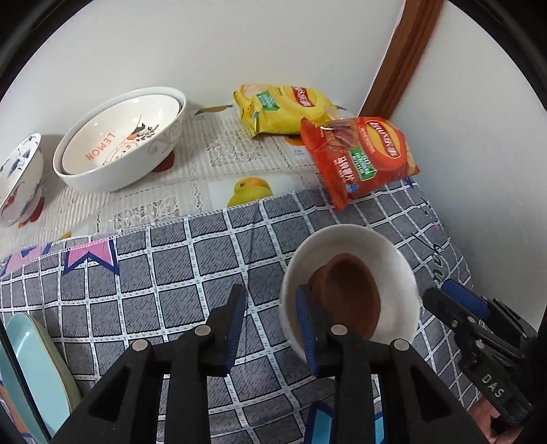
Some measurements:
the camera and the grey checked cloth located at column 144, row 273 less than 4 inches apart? no
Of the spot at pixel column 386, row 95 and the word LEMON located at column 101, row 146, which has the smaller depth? the word LEMON located at column 101, row 146
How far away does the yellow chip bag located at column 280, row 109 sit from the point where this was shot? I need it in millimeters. 254 millimeters
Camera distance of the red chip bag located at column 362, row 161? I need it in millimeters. 224 millimeters
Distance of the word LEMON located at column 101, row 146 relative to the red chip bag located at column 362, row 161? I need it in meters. 0.372 meters
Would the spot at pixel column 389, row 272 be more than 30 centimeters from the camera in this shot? no
